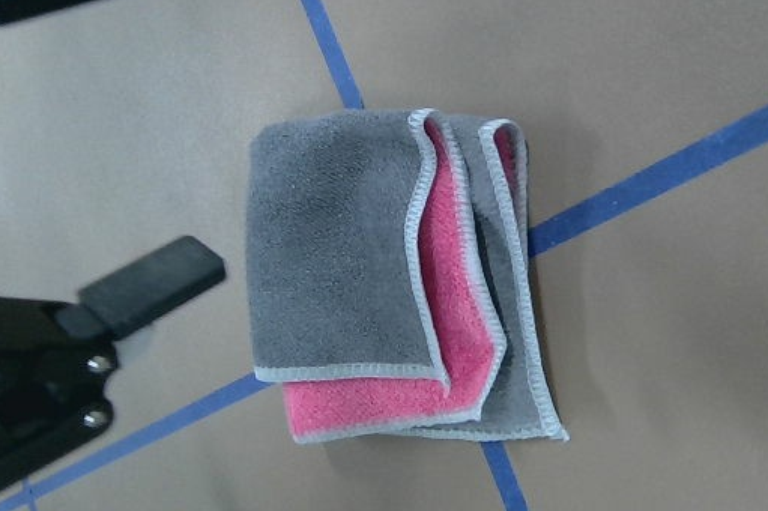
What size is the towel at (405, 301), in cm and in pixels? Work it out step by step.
Actual size ≈ 12.9 cm
Opposite edges: (402, 113), (408, 435)
Size in the image = √((408 − 402)² + (435 − 113)²) = 322 px
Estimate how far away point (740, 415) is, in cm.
21.9
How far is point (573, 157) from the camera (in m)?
0.245
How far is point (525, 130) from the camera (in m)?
0.254
